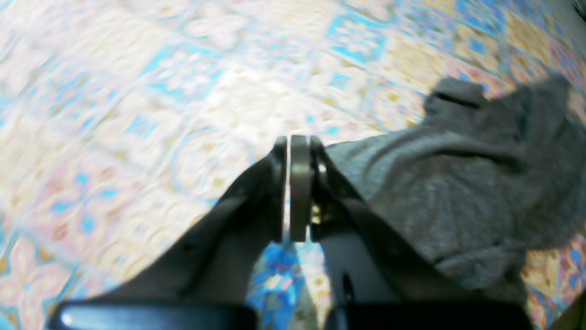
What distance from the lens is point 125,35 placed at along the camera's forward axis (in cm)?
31.1

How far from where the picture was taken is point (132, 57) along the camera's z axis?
301 mm

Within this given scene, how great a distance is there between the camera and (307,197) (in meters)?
0.097

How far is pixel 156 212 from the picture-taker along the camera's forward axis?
0.804ft

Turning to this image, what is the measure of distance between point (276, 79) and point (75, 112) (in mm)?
227

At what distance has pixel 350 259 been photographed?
0.073 metres

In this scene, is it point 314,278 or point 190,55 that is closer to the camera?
point 314,278

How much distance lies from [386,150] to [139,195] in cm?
25.4

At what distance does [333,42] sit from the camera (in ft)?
1.136

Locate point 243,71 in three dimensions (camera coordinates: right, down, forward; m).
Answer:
(-0.069, -0.120, 0.314)

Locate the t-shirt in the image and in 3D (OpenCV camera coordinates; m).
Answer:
(458, 184), at (0.174, 0.019, 0.269)

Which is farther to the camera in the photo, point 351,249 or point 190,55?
point 190,55

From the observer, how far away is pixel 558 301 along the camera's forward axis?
255 mm

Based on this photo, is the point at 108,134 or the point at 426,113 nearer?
the point at 108,134

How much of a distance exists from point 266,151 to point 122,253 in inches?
6.63

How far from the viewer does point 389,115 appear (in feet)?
1.047

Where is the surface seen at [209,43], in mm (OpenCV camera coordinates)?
(-115, -160, 322)

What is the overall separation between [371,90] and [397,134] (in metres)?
0.087
